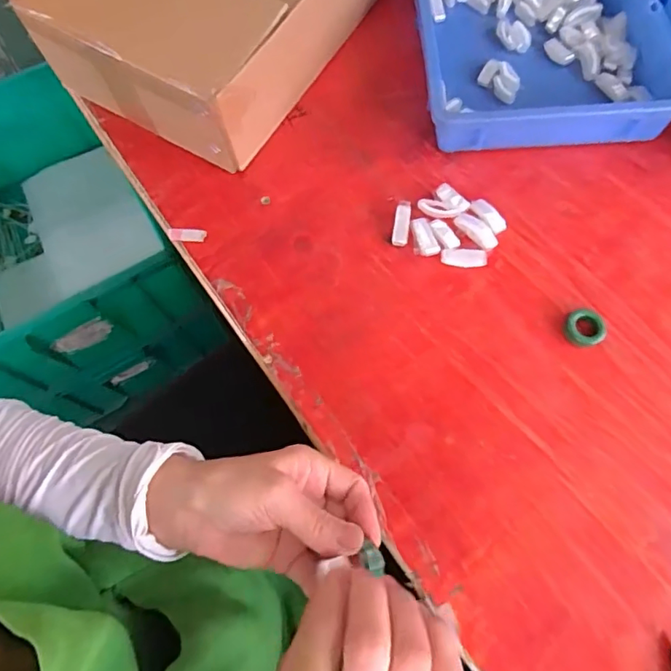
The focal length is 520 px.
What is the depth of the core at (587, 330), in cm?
43.7
